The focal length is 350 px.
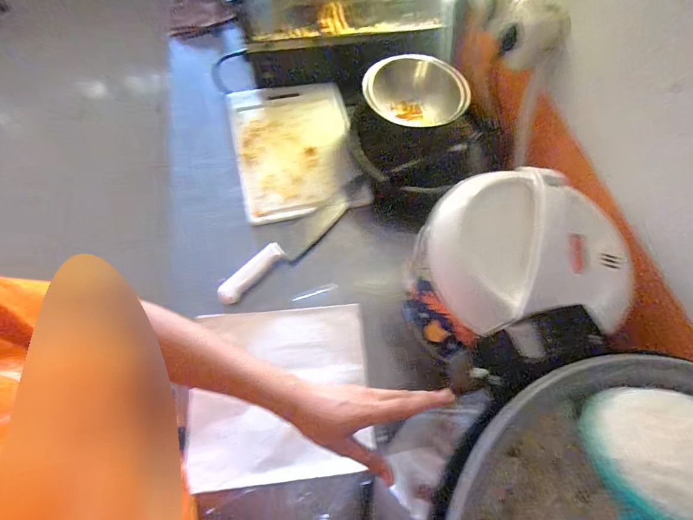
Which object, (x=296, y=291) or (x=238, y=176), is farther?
(x=238, y=176)

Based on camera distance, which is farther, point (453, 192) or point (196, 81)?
point (196, 81)

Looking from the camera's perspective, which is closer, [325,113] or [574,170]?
[574,170]

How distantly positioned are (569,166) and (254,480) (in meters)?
0.722

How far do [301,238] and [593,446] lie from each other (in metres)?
0.522

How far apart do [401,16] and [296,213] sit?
46.6 centimetres

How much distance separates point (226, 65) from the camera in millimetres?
793

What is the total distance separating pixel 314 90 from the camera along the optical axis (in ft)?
2.650

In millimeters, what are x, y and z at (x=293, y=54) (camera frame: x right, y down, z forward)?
(-113, -441, 757)

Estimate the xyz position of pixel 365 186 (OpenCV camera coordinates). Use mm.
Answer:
(38, -142, 686)

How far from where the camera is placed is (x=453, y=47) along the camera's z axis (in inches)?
30.82

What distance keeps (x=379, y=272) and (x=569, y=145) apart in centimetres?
39.4

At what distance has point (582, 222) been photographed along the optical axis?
43.3 cm

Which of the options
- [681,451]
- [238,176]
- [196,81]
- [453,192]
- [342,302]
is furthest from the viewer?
[196,81]

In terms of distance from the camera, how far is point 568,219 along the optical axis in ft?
1.406

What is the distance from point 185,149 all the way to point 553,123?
717 mm

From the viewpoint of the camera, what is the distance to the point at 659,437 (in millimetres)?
205

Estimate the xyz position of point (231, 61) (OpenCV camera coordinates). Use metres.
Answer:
(-0.253, -0.439, 0.779)

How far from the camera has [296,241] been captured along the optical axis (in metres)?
0.652

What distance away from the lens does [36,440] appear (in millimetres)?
474

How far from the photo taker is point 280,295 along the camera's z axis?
2.007ft

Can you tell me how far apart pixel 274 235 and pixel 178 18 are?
0.683 meters

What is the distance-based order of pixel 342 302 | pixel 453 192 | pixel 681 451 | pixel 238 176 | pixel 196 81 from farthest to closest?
pixel 196 81 > pixel 238 176 > pixel 342 302 > pixel 453 192 > pixel 681 451
